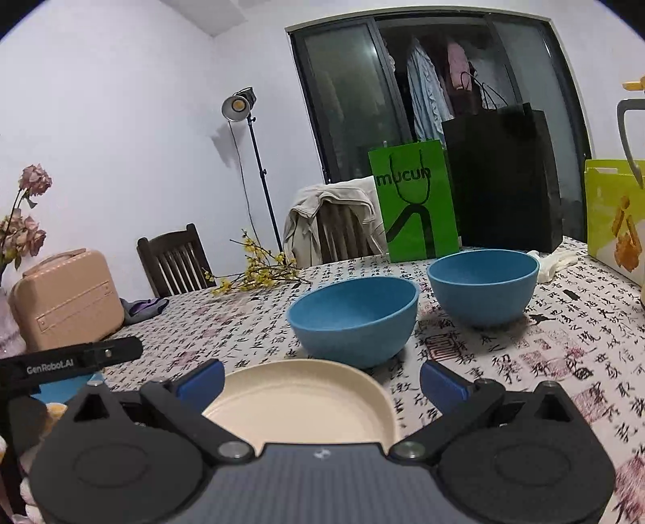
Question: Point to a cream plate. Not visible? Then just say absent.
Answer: (x=298, y=403)

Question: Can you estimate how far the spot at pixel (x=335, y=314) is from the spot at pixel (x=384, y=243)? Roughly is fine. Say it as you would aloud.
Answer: Forty-one inches.

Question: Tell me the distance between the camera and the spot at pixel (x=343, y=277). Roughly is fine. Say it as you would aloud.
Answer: Twenty-eight inches.

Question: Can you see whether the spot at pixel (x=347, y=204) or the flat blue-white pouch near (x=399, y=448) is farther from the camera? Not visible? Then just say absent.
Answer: absent

